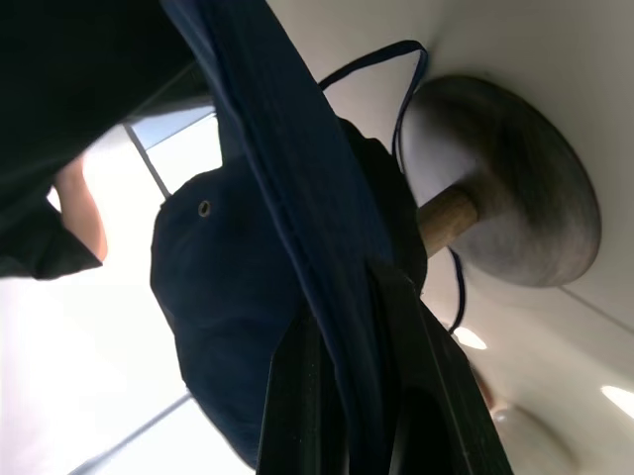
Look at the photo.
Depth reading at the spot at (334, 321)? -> Approx. 0.063 m
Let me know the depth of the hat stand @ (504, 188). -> Approx. 0.183 m
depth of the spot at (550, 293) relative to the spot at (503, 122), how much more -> Approx. 0.050 m
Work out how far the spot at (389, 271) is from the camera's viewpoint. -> Approx. 0.077 m
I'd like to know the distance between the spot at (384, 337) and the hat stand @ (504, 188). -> Approx. 0.147 m
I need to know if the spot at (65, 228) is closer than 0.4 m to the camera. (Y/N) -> N
